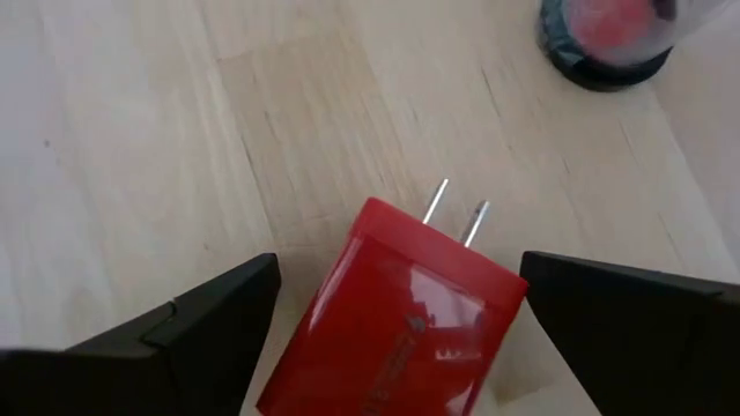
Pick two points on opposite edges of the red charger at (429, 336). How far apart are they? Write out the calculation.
Real span ≈ 4.2 cm
Endpoints: (325, 281), (489, 368)
Apparent span = √((489 - 325)² + (368 - 281)²) = 186 px
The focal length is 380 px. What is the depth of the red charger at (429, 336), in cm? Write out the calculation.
Depth = focal length × real span / apparent span = 380 × 4.2 / 186 = 8.6 cm
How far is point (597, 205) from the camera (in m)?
0.124
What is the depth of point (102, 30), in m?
0.117
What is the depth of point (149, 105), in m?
0.115
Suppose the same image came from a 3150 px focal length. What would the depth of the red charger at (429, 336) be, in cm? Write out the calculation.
Depth = focal length × real span / apparent span = 3150 × 4.2 / 186 = 71.1 cm
